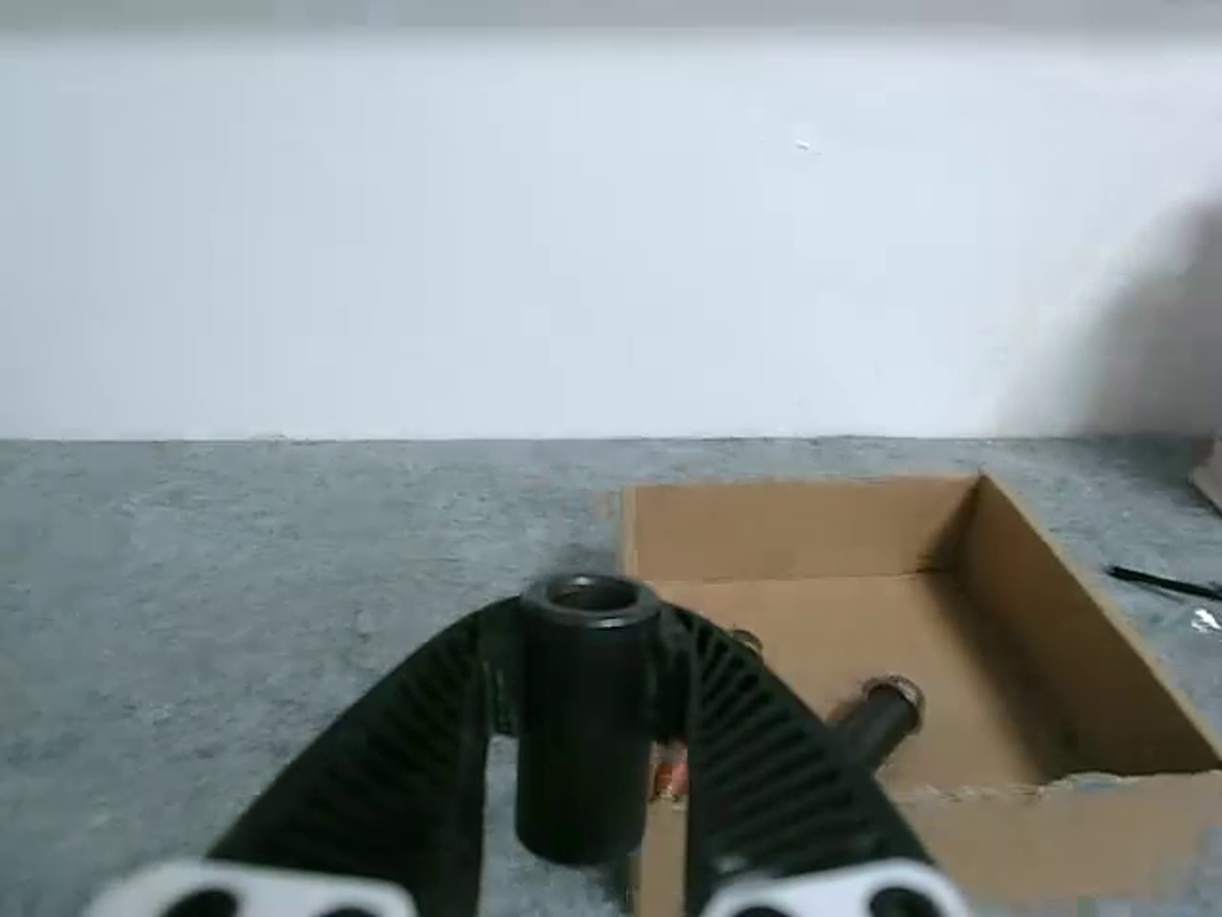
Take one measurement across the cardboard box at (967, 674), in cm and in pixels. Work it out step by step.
True span ≈ 17.8 cm
Edge pixels: (765, 483), (1179, 874)
Span in pixels = sqrt((1179 - 765)^2 + (874 - 483)^2) = 569 px
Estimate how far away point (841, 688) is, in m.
0.304
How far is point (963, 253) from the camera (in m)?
0.442
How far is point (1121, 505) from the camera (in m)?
0.424
